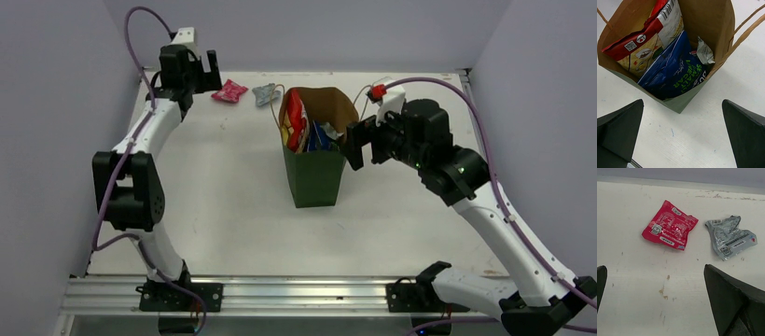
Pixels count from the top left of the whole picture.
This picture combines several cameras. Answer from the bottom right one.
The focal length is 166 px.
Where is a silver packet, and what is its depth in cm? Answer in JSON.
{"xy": [731, 238], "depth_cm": 34.3}
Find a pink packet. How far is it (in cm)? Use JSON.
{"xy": [669, 225], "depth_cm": 34.1}
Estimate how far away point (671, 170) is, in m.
0.377
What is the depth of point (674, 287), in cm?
32.2
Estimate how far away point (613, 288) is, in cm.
31.1
